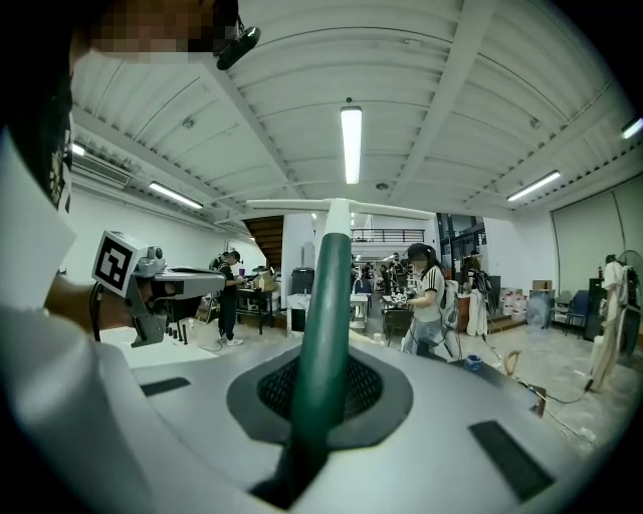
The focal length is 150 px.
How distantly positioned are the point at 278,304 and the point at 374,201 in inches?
134.17

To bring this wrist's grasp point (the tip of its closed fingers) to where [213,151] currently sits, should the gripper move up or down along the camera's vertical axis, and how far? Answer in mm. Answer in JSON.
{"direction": "up", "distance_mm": 1627}

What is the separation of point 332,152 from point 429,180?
168.7 cm

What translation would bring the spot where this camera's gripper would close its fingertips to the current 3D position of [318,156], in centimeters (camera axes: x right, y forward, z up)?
(-6.3, 187.6, 157.8)

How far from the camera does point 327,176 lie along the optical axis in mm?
2483

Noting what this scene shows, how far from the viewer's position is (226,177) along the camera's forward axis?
2295mm

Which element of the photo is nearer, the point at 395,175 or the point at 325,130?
the point at 325,130

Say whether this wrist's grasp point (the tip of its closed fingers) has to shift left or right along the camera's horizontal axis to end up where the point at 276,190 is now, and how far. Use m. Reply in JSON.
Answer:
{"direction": "left", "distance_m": 0.959}

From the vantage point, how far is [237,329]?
9.252 ft

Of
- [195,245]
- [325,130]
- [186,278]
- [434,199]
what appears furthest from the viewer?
[195,245]

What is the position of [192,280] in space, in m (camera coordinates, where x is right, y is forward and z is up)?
(-0.186, 0.175, -0.030)

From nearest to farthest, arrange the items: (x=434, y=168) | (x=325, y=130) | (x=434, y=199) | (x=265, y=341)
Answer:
(x=325, y=130)
(x=434, y=168)
(x=265, y=341)
(x=434, y=199)

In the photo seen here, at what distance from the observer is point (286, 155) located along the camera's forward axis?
1941mm

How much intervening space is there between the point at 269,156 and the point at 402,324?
3156 millimetres

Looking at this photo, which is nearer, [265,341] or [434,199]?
[265,341]

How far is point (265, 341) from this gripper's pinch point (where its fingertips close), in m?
2.975

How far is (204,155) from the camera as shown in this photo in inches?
65.25

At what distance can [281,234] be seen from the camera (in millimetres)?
4387

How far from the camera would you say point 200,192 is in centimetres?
230.6

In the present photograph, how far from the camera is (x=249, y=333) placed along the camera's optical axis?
2.715m

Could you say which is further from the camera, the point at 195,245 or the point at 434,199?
the point at 195,245

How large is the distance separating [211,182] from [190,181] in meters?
0.411

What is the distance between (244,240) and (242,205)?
2.197 meters

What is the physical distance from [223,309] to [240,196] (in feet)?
8.036

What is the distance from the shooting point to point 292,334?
8.792ft

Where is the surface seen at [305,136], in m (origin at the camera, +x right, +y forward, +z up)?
(-0.224, 1.595, 1.557)

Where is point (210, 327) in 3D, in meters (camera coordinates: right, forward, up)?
(-2.448, 2.673, -1.479)
